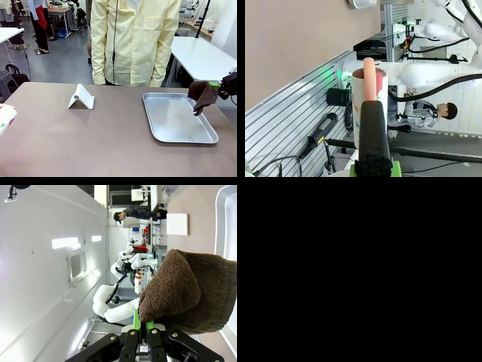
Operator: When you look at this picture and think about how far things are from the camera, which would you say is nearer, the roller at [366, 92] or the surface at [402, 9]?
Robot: The roller at [366, 92]
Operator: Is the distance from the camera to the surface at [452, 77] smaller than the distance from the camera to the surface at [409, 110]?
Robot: Yep
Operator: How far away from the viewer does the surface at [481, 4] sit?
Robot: 10.3 ft
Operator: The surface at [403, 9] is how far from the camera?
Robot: 8.3 ft
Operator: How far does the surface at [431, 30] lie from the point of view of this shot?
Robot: 6.4 ft
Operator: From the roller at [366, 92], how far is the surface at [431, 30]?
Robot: 6.3 ft
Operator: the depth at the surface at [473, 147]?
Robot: 12.5 ft
